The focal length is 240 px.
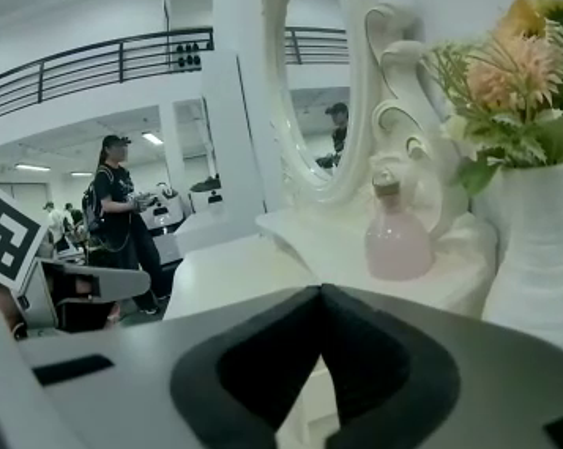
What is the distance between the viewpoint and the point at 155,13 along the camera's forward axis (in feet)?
9.876

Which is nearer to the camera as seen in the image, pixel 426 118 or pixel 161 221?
pixel 426 118

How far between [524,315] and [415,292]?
0.335 feet

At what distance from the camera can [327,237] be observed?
0.456 meters

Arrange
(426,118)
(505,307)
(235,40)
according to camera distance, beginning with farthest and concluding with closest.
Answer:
(235,40) → (426,118) → (505,307)

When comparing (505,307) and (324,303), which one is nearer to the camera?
(324,303)

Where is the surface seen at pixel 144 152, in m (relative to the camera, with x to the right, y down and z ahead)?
(-2.197, -1.048, 3.469)

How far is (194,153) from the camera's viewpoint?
125.53 inches

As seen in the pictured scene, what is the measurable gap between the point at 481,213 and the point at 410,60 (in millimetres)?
206

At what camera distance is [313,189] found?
1.887 ft

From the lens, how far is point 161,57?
3205mm

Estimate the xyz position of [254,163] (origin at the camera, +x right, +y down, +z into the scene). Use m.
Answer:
(-0.182, -0.395, 1.525)

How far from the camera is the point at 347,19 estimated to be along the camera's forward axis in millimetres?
251

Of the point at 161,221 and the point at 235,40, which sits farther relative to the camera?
the point at 161,221

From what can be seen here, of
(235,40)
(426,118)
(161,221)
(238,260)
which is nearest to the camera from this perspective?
(426,118)

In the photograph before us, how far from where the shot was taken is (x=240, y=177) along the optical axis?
1.530 metres

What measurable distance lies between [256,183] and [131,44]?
3.866 m

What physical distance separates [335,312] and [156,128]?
4224 mm

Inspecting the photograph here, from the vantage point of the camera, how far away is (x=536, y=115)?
0.214 ft

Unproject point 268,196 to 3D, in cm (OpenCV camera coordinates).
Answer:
(-7.7, -16.6, 141.9)

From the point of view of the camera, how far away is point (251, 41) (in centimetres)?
97.0

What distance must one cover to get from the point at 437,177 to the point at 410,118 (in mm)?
77

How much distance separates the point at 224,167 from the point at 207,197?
51.99 inches
